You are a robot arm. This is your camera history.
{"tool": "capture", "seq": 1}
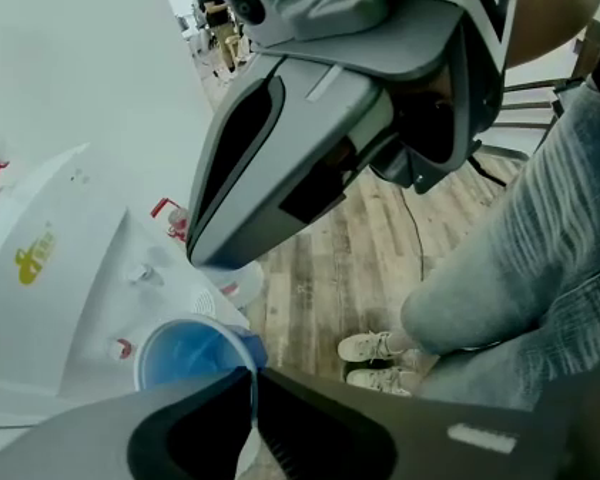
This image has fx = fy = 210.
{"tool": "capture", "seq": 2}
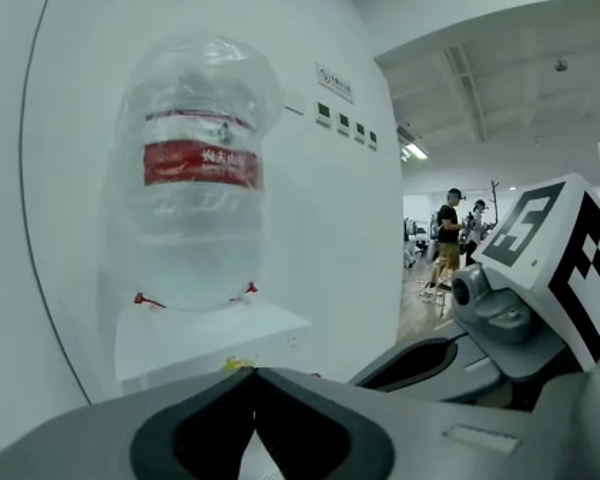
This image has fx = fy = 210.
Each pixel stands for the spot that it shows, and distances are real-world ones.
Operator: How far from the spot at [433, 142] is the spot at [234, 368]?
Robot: ~588.9 cm
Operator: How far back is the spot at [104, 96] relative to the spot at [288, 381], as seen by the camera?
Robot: ~22.7 cm
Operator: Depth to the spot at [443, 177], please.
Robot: ~481.7 cm
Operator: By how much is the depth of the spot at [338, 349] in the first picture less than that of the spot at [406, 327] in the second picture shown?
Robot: 146.7 cm
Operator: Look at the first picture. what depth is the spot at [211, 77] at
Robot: ~298.4 cm
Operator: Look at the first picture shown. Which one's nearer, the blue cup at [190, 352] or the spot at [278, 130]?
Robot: the spot at [278, 130]
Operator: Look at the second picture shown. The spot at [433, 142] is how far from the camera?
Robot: ~458.7 cm
